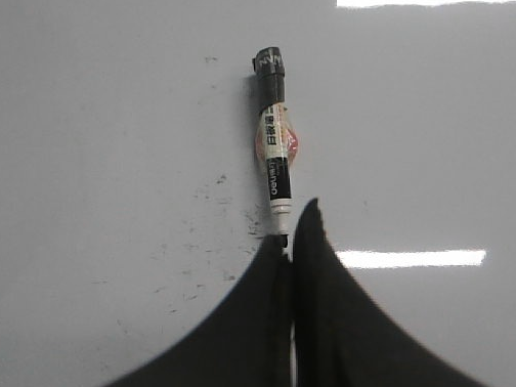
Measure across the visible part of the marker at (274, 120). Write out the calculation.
Actual size ≈ 12.9 cm
Endpoints: (273, 47), (278, 233)
Size in pixels = √((278 - 273)² + (233 - 47)²) = 186 px
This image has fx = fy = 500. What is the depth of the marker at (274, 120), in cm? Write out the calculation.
Distance = focal length × actual size / size in pixels = 500 × 12.9 / 186 = 34.7 cm
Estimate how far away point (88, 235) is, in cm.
34.1
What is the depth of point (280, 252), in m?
0.110
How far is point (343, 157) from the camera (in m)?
0.359
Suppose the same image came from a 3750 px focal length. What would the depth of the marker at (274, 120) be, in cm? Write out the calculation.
Distance = focal length × actual size / size in pixels = 3750 × 12.9 / 186 = 260.1 cm
